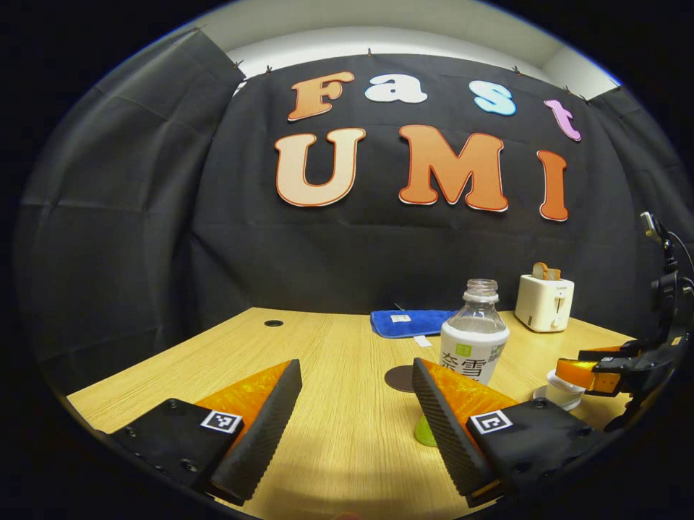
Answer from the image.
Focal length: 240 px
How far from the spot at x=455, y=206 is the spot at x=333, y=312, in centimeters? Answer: 52.4
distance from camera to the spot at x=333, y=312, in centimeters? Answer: 70.1
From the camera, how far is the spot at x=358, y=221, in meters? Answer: 0.659
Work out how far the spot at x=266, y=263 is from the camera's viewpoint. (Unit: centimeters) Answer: 69.5
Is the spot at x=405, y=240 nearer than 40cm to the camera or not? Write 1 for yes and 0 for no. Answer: 0
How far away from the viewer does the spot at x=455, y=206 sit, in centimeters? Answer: 61.5
